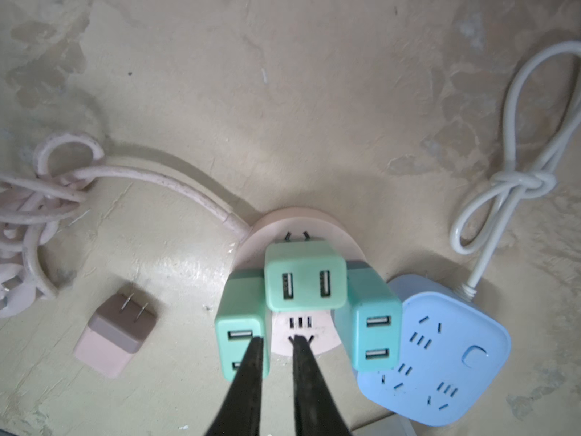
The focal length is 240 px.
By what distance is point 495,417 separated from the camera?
0.245 metres

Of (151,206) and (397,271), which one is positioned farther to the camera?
(397,271)

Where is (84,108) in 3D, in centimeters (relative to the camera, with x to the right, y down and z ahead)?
(-14.4, -7.1, 16.3)

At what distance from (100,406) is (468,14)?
1.358 feet

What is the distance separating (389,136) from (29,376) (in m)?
0.360

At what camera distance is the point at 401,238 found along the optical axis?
7.76 inches

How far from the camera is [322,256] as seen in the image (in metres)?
0.120

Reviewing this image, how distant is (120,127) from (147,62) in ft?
0.150

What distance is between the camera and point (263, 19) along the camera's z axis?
157mm

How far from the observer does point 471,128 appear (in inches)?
7.11

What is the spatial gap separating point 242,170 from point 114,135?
3.66 inches

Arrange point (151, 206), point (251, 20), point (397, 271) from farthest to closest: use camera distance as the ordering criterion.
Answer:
point (397, 271)
point (151, 206)
point (251, 20)

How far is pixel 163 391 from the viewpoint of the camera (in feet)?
0.722

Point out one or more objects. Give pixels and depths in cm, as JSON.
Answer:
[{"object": "pink charger", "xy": [114, 336], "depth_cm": 17.5}, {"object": "round pink strip", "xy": [273, 226], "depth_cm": 15.9}]

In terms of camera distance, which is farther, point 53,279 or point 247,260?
point 53,279

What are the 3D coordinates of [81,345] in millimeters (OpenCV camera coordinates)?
(-157, 89, 177)

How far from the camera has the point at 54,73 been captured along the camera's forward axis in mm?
157

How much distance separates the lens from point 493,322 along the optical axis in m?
0.184
